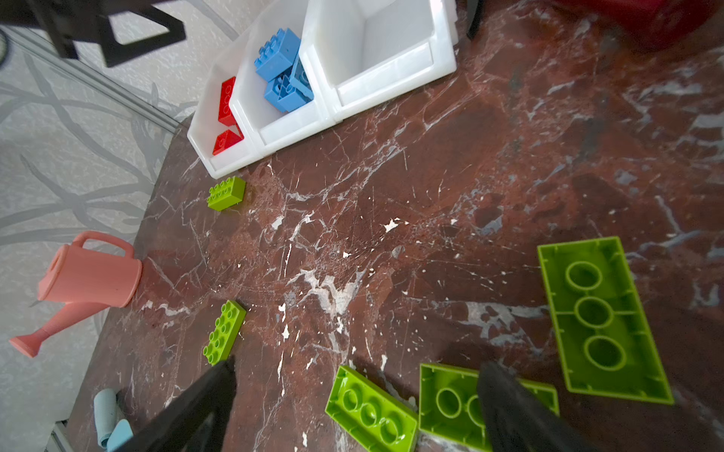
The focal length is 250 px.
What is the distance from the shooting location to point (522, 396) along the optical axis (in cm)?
7.2

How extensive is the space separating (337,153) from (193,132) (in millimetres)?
237

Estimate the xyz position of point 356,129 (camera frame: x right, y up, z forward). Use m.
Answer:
(0.004, 0.103, 0.284)

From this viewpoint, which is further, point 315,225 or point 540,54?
point 315,225

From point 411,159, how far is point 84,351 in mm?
804

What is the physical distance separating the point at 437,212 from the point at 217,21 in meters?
0.60

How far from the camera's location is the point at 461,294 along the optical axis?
6.75 inches

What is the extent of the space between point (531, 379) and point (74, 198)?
905 mm

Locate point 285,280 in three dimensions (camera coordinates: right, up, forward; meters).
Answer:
(-0.071, -0.053, 0.274)

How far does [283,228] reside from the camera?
0.997ft

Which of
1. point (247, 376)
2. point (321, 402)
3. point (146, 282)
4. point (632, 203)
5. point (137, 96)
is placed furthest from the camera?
point (137, 96)

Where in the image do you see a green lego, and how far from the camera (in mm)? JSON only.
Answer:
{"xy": [370, 407], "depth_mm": 175}

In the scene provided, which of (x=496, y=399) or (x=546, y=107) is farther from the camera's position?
(x=546, y=107)

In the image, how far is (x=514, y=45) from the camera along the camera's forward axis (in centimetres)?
20.6

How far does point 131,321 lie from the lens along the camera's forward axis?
0.48 m

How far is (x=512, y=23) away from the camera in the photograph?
0.21 meters

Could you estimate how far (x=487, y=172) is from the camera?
7.35 inches

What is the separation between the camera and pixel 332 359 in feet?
0.69
